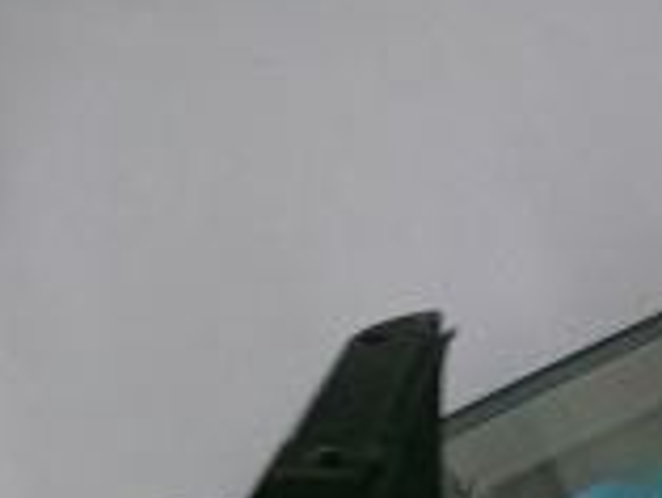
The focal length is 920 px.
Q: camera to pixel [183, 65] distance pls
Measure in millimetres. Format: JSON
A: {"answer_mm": 271}
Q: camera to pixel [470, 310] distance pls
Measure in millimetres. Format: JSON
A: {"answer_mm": 210}
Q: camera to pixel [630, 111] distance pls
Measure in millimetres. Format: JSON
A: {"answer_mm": 220}
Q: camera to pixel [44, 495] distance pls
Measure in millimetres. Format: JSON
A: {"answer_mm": 223}
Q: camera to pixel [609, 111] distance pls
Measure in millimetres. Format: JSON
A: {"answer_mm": 222}
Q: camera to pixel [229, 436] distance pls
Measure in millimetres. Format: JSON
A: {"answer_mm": 215}
